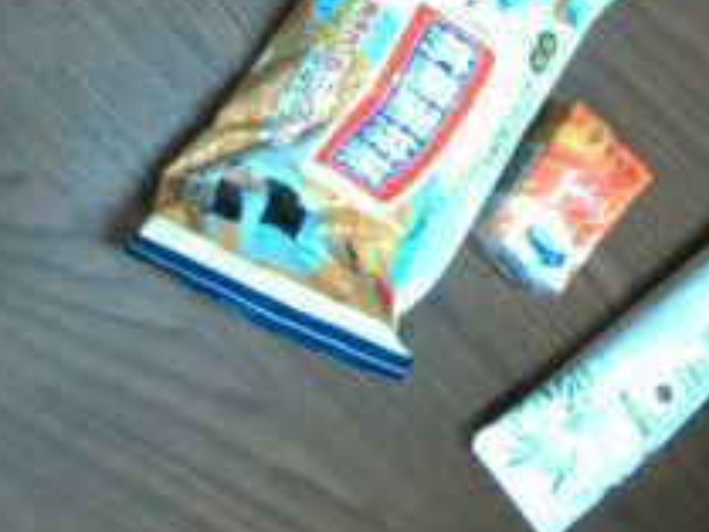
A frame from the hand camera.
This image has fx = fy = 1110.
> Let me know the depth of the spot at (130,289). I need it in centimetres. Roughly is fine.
Approximately 46 centimetres.
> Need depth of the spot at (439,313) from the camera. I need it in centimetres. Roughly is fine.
Approximately 51 centimetres.
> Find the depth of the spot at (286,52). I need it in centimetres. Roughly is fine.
Approximately 44 centimetres.
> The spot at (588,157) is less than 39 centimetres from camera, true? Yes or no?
No.
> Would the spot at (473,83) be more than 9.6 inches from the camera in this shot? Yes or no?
Yes.
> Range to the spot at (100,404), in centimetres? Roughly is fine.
Approximately 46 centimetres.
